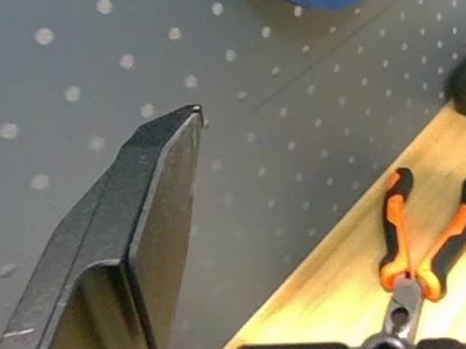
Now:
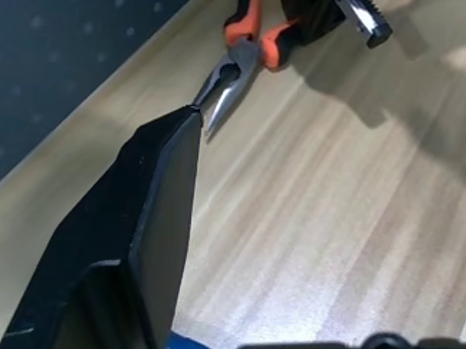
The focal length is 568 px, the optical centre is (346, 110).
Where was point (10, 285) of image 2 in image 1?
out of view
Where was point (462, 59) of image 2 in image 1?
out of view
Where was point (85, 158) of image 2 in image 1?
out of view
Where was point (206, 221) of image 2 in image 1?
out of view
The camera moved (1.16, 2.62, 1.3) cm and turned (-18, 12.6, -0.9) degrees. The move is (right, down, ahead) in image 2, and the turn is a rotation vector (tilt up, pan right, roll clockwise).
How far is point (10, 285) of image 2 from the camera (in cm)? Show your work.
Match in image 1: out of view, so can't triangulate
Depth by eye ≈ 26.7 cm
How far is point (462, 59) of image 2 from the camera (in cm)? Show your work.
Match in image 1: out of view, so can't triangulate
Depth by eye ≈ 36.5 cm
